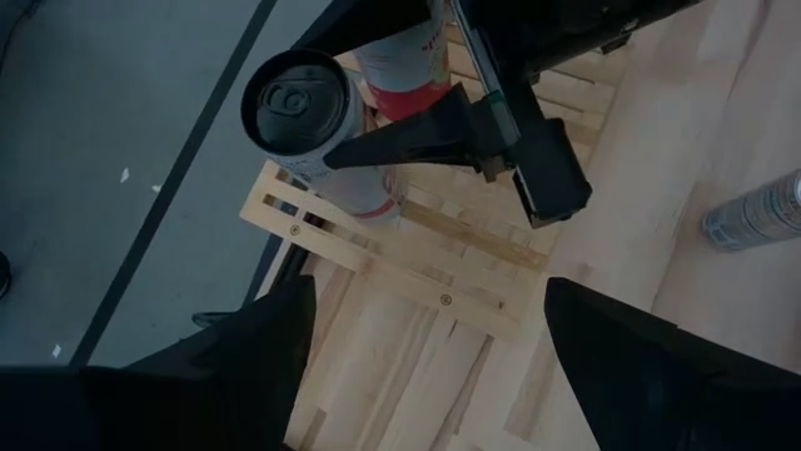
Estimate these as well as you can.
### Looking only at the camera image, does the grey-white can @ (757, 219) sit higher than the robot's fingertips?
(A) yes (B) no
(A) yes

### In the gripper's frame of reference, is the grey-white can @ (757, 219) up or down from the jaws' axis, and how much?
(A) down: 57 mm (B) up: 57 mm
(A) down: 57 mm

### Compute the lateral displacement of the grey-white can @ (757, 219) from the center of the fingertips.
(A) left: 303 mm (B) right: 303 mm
(B) right: 303 mm

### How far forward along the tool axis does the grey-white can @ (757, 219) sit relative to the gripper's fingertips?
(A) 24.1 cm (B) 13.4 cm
(A) 24.1 cm

